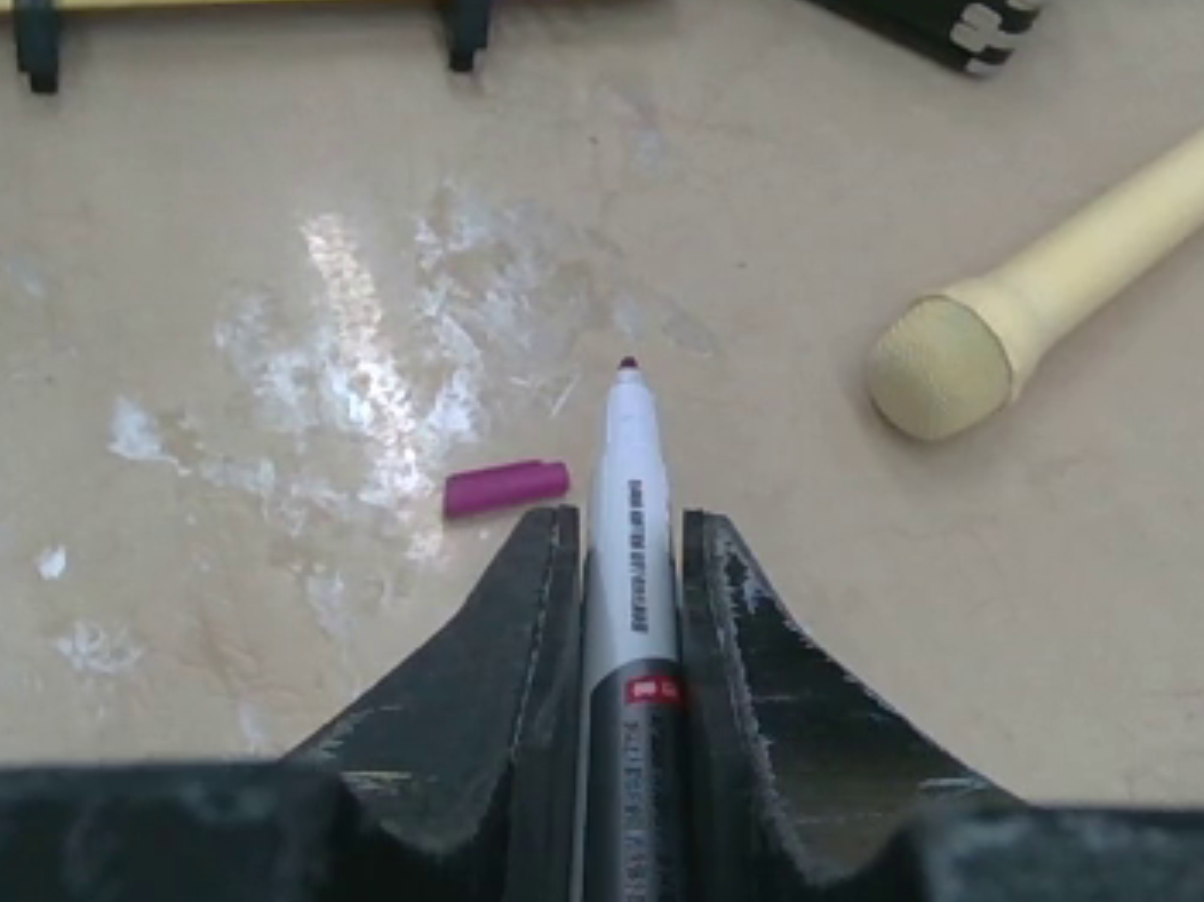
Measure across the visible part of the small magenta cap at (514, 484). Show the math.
True size ≈ 4.1 cm
Endpoints: (444, 499), (568, 474)
Size in pixels = √((568 − 444)² + (499 − 474)²) = 126 px
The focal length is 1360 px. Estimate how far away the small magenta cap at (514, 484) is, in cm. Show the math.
Distance from the camera = focal length × true size ÷ size in pixels = 1360 × 4.1 ÷ 126 = 44.3 cm
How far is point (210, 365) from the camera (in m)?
0.445
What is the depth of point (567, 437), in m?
0.458
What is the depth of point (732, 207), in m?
0.511
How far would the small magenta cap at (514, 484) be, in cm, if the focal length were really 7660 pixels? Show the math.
Distance from the camera = focal length × true size ÷ size in pixels = 7660 × 4.1 ÷ 126 = 249.3 cm
